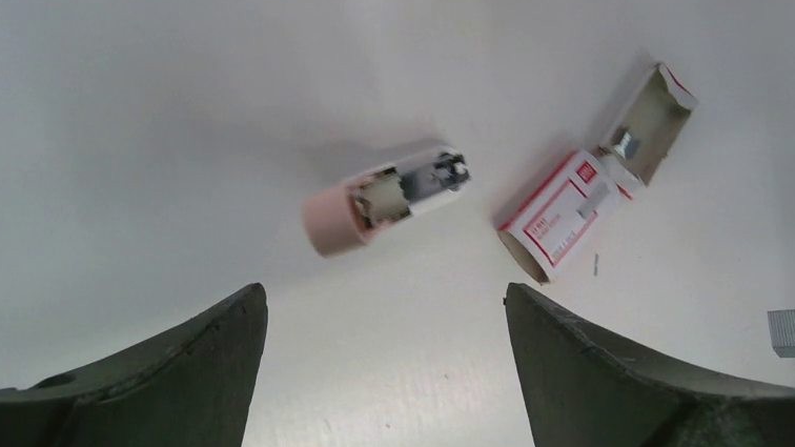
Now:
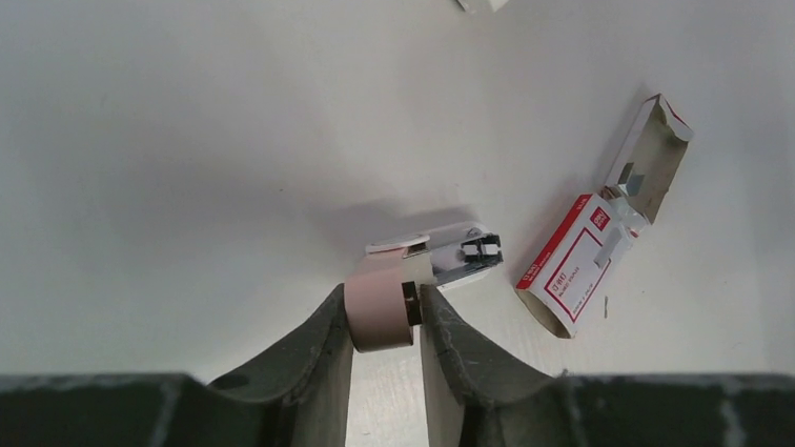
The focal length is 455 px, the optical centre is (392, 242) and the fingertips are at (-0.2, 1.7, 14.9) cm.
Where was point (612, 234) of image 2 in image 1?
[598, 187]
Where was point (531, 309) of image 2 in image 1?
[514, 254]
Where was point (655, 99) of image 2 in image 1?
[656, 67]
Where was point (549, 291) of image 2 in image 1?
[528, 233]
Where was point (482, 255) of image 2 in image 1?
[451, 177]
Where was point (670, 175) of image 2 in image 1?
[669, 141]
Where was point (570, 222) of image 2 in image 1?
[554, 173]
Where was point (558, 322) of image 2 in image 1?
[539, 267]
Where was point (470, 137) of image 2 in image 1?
[458, 85]
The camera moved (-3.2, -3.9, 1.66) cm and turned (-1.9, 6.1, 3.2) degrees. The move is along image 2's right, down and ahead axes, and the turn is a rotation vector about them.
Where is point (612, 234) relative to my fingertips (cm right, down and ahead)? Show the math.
Match in image 1: (598, 187)
Lens distortion: small
Corrected for the turn = (598, 187) rotated by (1.9, -6.1, -3.2) degrees = (539, 164)
Disparity in x = 539 - 612 = -73 px
Pixels from centre = 539 - 392 = 147 px
Depth = (focal length * move right - pixels from centre * move ahead) / disparity = (455 * (-3.2) - 147 * 1.66) / (-73) = (-1456 - 244.02) / (-73) = -1700.02 / (-73) = 23.3 cm
Right of the camera = (x - centre x) * depth / focal length = (612 - 392) * 23.3 / 455 = 11.3 cm
Down from the camera = (y - centre y) * depth / focal length = (234 - 242) * 23.3 / 455 = -0.4 cm
Offset = (right, down, depth) - fingertips = (11.3, -0.4, 23.3) - (-0.2, 1.7, 14.9) = (11.5, -2.1, 8.4) cm
Would closing now pinch that exact spot? no
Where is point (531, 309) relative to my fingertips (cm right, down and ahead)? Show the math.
Match in image 1: (514, 254)
Lens distortion: small
Corrected for the turn = (514, 254) rotated by (1.9, -6.1, -3.2) degrees = (463, 233)
Disparity in y = 233 - 309 = -76 px
Pixels from centre = 233 - 242 = -9 px
Depth = (focal length * move down - pixels from centre * move ahead) / disparity = (455 * (-3.9) - (-9) * 1.66) / (-76) = (-1774.5 - (-14.94)) / (-76) = -1759.56 / (-76) = 23.2 cm
Right of the camera = (x - centre x) * depth / focal length = (531 - 392) * 23.2 / 455 = 7.1 cm
Down from the camera = (y - centre y) * depth / focal length = (309 - 242) * 23.2 / 455 = 3.4 cm
Offset = (right, down, depth) - fingertips = (7.1, 3.4, 23.2) - (-0.2, 1.7, 14.9) = (7.3, 1.7, 8.3) cm
Would closing now pinch that exact spot? no
